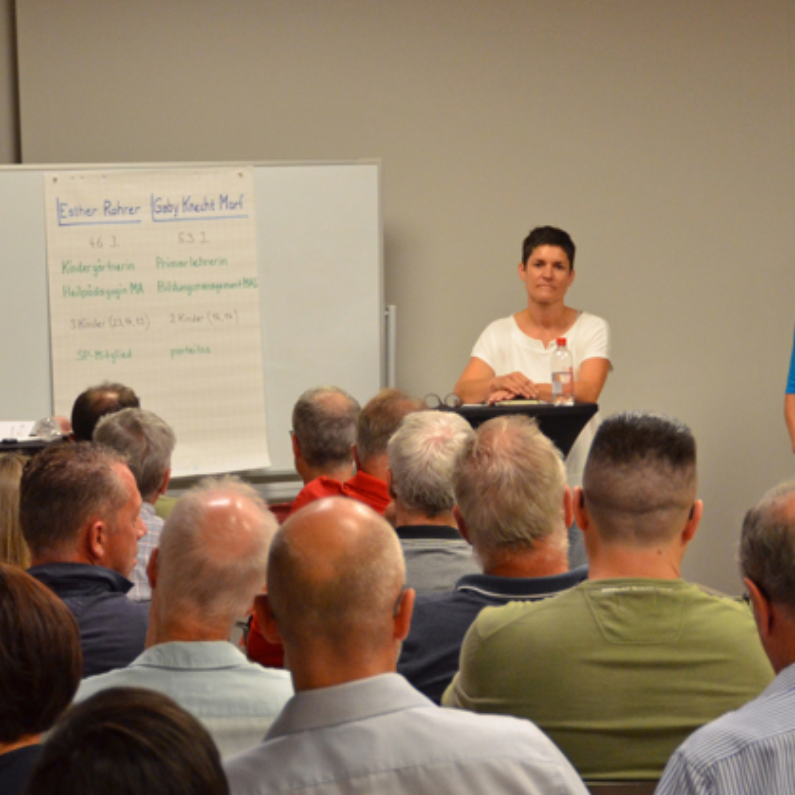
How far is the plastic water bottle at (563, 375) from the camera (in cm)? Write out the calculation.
Opposite edges: (561, 337), (563, 406)
True span ≈ 25.5 cm
Span in the image = √((563 - 561)² + (406 - 337)²) = 69 px
Focal length ≈ 1790 px
Distance = focal length · true span / span in the image = 1790 · 25.5 / 69 = 661.5 cm
